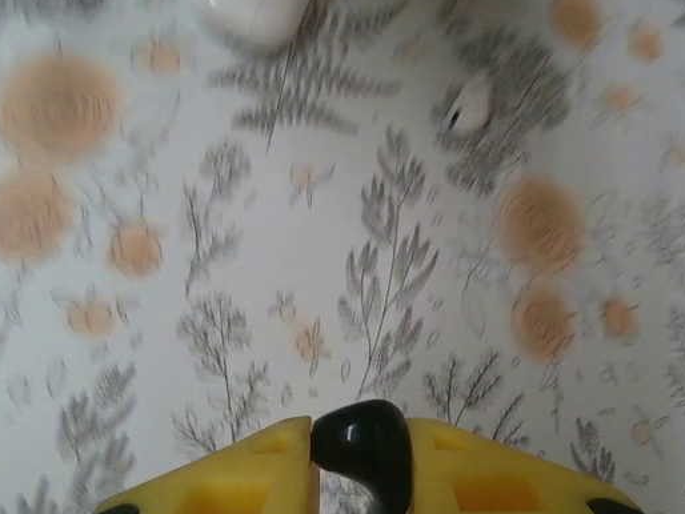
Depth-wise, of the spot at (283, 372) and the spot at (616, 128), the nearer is the spot at (283, 372).
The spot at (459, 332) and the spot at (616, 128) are 13 centimeters apart.
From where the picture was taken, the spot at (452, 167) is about 22 centimeters away.
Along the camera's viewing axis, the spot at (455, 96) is 22 centimeters out.
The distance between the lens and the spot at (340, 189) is 20 centimeters.
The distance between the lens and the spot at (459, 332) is 21 centimeters.
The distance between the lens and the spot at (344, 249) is 20 centimeters.
